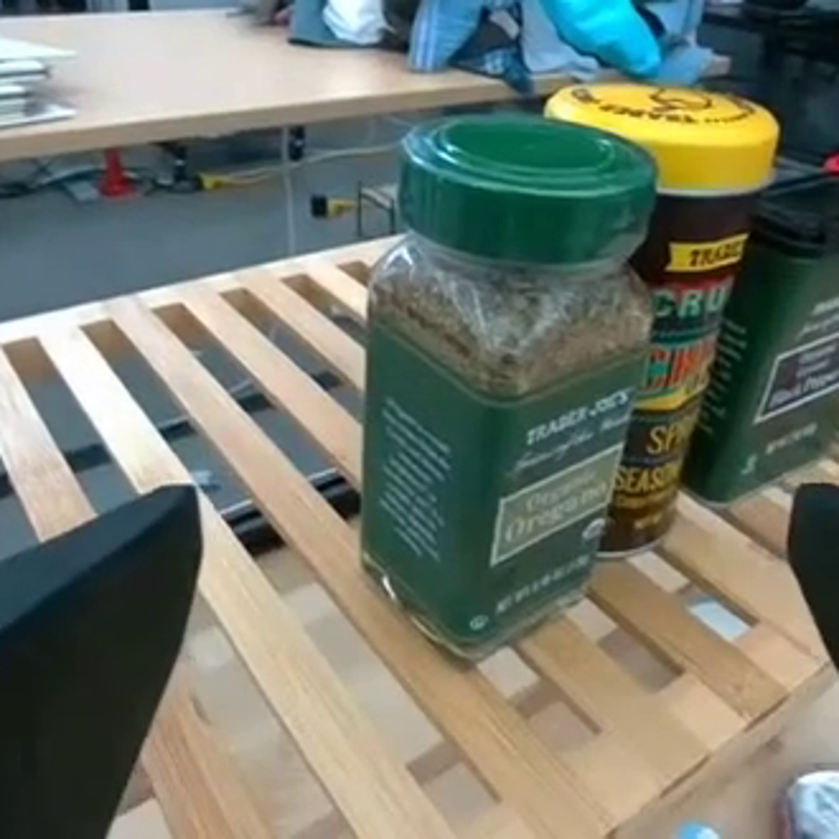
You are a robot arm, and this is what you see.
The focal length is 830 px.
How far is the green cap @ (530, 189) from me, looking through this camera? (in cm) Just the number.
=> 12.7
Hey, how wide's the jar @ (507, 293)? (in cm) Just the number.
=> 5.2
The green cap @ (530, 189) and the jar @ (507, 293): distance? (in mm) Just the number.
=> 19
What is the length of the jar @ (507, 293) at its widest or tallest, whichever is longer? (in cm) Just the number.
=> 11.1
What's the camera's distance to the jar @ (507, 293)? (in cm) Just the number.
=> 14.0
